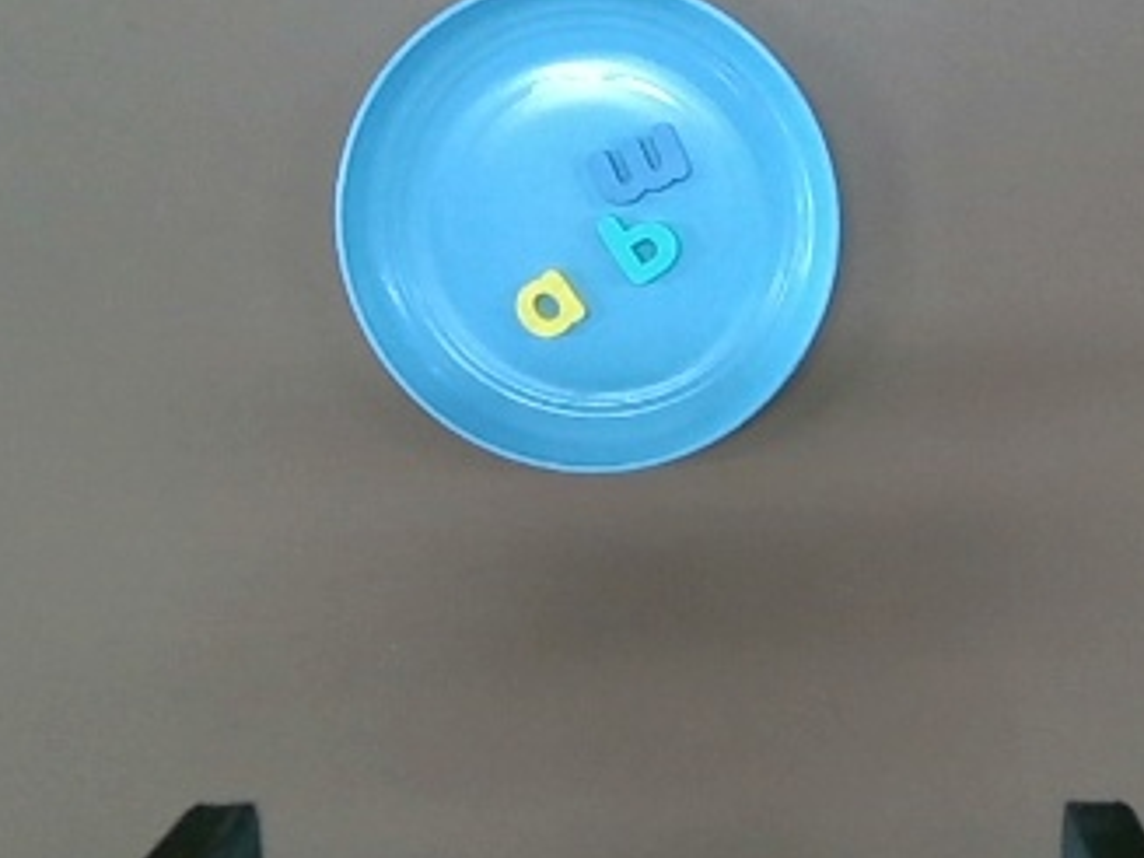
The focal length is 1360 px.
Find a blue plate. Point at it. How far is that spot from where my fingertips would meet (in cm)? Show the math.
Where the fingertips would meet: pixel (667, 832), depth ~ 16.4 cm
Blue plate: pixel (589, 232), depth ~ 54.9 cm
Ahead = object depth - fingertip depth = 54.9 - 16.4 = 38.5 cm
Right of the fingertips ~ -5.5 cm
Down from the fingertips ~ -9.7 cm
Distance = sqrt(ahead**2 + right**2 + down**2) = sqrt(38.5**2 + (-5.5)**2 + (-9.7)**2) = 40.1 cm
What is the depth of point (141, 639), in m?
0.589
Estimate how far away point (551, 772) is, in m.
0.600
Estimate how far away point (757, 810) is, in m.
0.603
